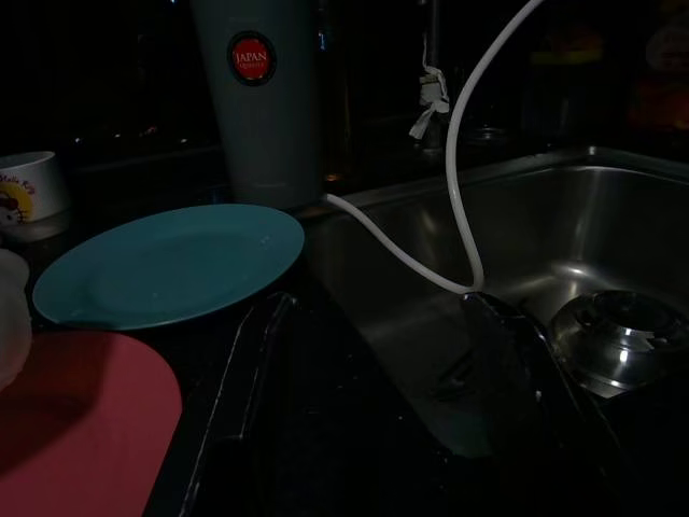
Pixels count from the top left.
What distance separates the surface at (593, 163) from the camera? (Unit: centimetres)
Roughly 64cm.

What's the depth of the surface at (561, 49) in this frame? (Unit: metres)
It's roughly 0.62m from the lens.

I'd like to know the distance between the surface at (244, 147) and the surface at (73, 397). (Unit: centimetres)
Looks like 28cm.

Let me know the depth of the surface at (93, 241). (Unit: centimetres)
I'd say 40cm.

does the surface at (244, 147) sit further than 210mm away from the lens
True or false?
true

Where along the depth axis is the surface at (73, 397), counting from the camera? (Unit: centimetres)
The camera is 23cm from the surface at (73, 397).

